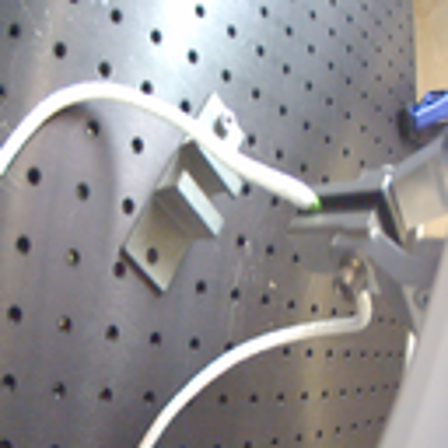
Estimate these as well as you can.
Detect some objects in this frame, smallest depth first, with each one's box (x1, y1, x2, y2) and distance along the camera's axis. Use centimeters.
1. metal bracket: [126, 94, 245, 290]; 18.8 cm
2. blue clamp: [410, 91, 448, 130]; 34.8 cm

